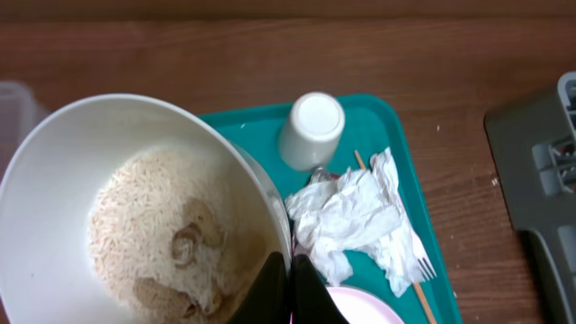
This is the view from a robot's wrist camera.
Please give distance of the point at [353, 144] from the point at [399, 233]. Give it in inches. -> roughly 4.9 inches
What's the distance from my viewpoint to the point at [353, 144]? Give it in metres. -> roughly 0.386 metres
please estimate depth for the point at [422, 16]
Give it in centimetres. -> roughly 45.5 centimetres
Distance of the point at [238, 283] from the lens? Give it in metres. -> roughly 0.124 metres
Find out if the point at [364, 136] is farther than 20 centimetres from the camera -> yep
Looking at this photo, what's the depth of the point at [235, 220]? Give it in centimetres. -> roughly 12.6 centimetres
